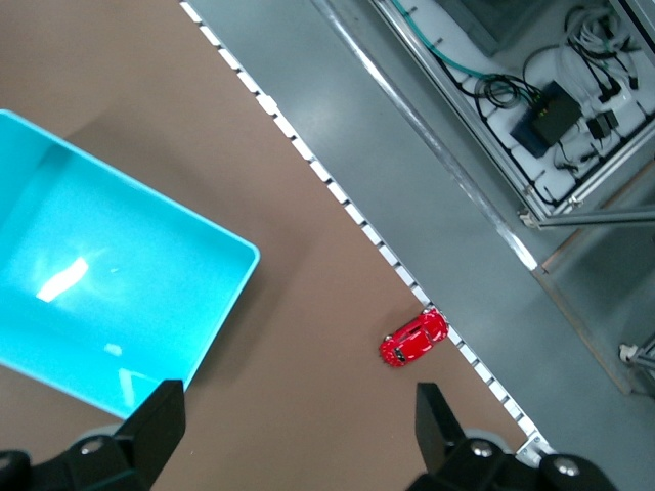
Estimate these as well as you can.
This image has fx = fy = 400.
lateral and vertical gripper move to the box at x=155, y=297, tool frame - left 9 in, down 2 in
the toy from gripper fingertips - 17 in
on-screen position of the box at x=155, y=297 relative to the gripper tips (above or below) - above
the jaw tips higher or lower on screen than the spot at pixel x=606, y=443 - higher
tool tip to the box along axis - 15 in
